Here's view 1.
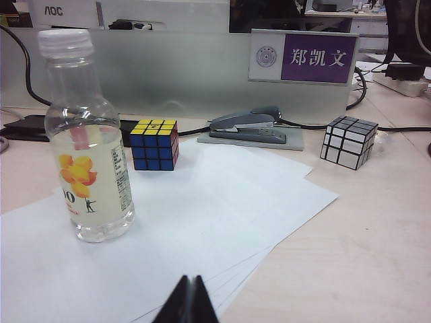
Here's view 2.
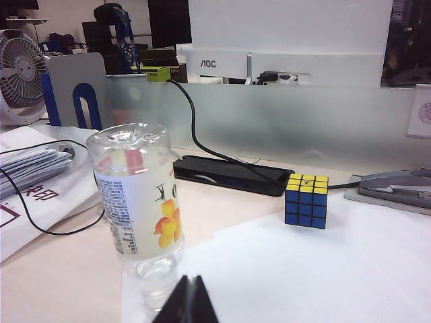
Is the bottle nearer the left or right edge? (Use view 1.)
Left

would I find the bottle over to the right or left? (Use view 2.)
Left

